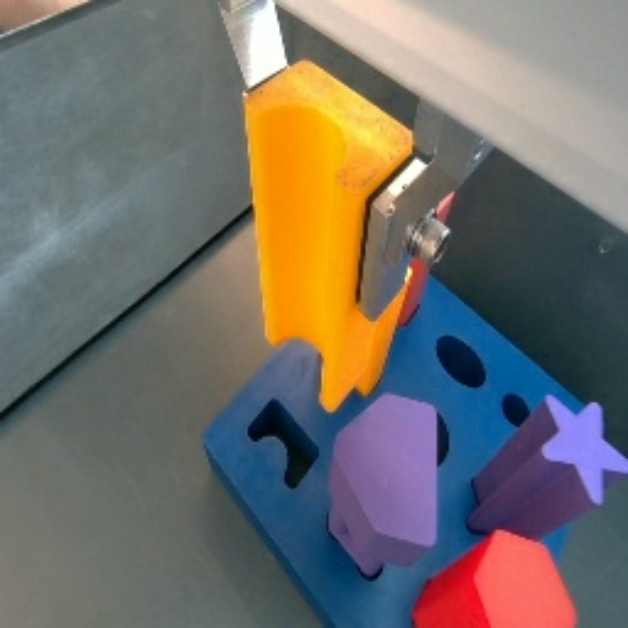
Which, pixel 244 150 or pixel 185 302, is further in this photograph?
pixel 244 150

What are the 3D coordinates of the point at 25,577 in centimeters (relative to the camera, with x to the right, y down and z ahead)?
(-21.2, 14.9, 28.7)

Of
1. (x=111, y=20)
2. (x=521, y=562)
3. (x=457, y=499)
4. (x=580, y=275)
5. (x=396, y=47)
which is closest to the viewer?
(x=396, y=47)

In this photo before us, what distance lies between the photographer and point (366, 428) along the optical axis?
0.623 feet

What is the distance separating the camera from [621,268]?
0.307m

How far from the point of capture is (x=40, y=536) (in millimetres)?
300

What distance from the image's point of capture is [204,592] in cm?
28.7

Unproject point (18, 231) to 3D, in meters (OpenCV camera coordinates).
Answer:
(-0.262, -0.056, 0.344)

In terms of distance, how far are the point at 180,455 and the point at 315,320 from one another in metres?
0.206

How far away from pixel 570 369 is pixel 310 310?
0.985ft

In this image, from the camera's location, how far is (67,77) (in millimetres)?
368

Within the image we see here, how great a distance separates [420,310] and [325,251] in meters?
0.212

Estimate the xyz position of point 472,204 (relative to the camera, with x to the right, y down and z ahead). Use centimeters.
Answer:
(16.0, -7.9, 36.8)

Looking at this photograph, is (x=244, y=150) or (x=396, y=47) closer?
(x=396, y=47)

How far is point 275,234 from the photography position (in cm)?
15.7

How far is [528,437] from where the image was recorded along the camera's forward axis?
0.218 metres

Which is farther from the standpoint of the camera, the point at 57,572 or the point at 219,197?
the point at 219,197

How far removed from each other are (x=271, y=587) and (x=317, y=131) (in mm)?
261

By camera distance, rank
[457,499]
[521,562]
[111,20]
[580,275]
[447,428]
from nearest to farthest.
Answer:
[521,562] → [457,499] → [447,428] → [580,275] → [111,20]

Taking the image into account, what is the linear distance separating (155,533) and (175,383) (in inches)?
3.98

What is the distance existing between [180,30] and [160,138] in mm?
99

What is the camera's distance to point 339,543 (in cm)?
25.9

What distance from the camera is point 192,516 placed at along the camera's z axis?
12.25 inches
